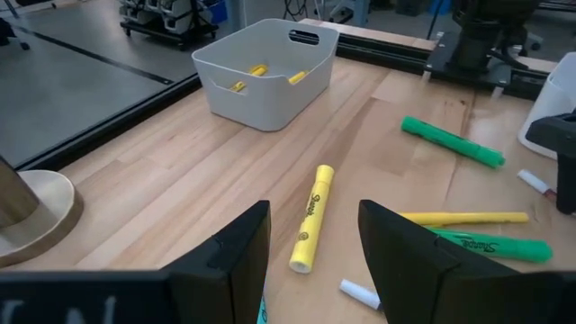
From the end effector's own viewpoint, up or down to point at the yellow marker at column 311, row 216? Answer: down
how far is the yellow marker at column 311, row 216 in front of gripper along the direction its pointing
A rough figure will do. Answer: ~14cm
